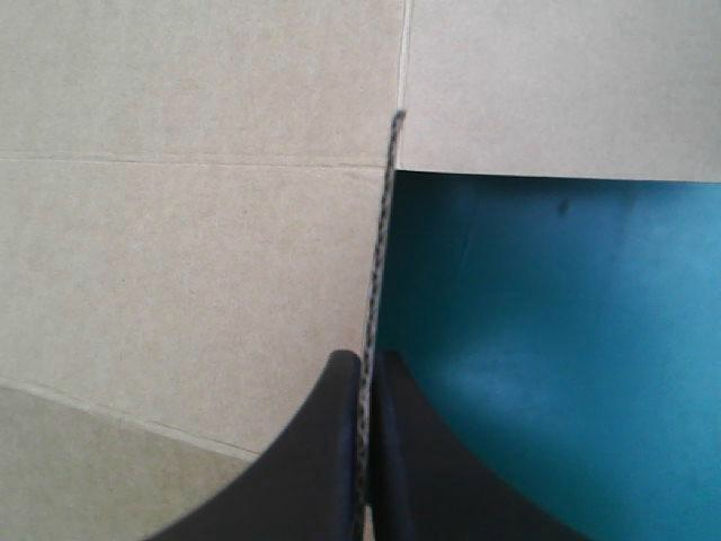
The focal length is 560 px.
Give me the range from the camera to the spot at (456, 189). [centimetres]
~22.3 cm
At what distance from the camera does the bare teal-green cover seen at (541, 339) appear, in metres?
~0.214 m
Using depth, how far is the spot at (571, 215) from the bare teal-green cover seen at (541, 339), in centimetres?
~4.8 cm
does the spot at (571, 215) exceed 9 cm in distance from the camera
yes
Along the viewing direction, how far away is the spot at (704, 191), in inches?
~7.6 in
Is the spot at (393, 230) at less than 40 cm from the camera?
yes
